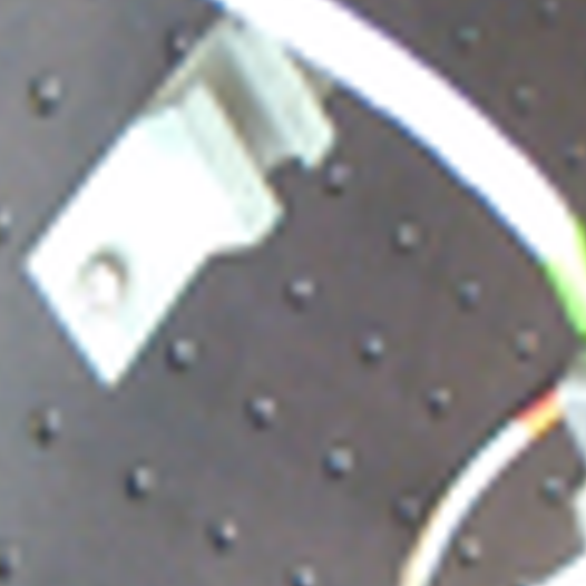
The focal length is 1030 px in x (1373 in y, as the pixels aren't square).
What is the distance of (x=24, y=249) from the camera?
22.4cm

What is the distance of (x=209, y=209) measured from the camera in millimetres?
231

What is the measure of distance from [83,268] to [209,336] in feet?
0.117

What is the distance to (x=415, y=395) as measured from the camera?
0.911 feet

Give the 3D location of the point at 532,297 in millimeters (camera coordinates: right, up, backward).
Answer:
(72, -1, -301)

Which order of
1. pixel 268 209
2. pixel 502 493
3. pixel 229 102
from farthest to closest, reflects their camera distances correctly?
pixel 502 493, pixel 229 102, pixel 268 209

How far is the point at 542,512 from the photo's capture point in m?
0.301

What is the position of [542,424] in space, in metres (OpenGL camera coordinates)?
(0.071, -0.028, -0.285)

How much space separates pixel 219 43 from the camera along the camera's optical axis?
0.246m

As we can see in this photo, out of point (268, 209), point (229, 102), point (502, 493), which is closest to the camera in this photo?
point (268, 209)

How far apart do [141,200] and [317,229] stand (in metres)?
0.050

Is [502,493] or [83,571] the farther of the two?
[502,493]

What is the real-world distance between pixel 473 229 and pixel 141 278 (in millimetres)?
103

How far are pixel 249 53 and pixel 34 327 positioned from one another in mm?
69

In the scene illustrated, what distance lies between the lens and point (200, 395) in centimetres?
24.5

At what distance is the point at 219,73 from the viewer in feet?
0.805

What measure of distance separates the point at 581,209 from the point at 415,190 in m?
0.066

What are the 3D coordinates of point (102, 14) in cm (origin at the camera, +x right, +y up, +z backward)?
(-4.5, 4.9, -23.5)

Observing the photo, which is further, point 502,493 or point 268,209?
point 502,493

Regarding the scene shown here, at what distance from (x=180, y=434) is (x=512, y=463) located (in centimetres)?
10.7

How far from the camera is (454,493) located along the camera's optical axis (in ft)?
0.907

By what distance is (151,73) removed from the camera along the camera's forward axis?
0.241 m

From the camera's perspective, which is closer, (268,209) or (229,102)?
(268,209)
